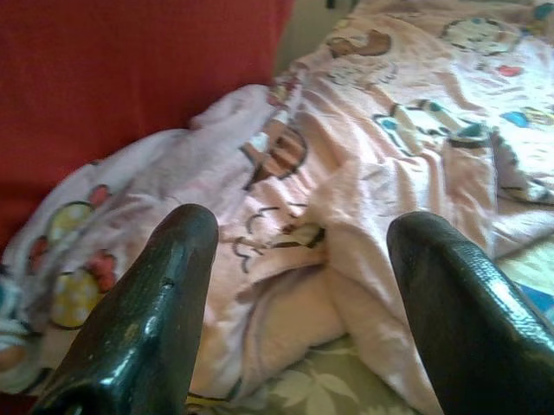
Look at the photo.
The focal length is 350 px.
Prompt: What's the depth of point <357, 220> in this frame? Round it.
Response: Depth: 13 inches.

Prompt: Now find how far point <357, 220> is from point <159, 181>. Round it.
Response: Best guess: 10 inches.

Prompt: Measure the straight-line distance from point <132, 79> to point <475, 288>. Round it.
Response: They're about 18 inches apart.

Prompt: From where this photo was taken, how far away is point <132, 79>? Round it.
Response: Roughly 17 inches from the viewpoint.

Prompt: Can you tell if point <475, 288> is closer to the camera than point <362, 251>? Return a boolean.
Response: true

